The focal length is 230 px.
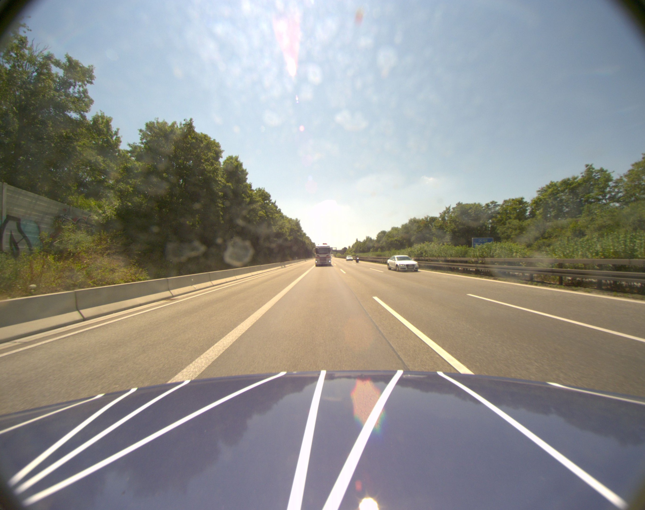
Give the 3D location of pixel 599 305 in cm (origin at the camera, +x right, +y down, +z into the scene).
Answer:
(815, 141, 670)

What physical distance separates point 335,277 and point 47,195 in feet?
56.9

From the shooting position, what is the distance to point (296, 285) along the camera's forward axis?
13480 millimetres

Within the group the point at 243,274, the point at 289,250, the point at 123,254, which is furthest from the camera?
the point at 289,250

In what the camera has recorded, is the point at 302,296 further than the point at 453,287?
No

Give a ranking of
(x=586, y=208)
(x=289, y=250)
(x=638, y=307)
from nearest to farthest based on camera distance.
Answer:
(x=638, y=307) → (x=586, y=208) → (x=289, y=250)

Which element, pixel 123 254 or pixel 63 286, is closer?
pixel 63 286

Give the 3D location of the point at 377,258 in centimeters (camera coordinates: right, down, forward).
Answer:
(1021, 23, 4280)

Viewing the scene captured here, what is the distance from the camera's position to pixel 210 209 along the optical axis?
19.3 meters

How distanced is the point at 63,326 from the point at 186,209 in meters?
13.5

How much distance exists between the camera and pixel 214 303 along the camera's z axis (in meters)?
8.62

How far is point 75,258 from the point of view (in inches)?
424

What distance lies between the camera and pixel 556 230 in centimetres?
3671

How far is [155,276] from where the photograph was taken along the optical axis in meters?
13.1

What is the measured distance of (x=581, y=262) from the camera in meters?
8.86

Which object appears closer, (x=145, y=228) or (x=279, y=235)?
(x=145, y=228)

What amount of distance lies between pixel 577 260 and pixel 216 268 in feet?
74.8

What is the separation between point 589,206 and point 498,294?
41.8m

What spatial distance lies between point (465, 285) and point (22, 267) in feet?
59.0

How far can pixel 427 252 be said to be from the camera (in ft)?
70.7

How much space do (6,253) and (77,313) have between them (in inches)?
242

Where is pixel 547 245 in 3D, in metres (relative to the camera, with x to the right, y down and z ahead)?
(34.45, -1.91, 34.83)

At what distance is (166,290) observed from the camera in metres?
9.48
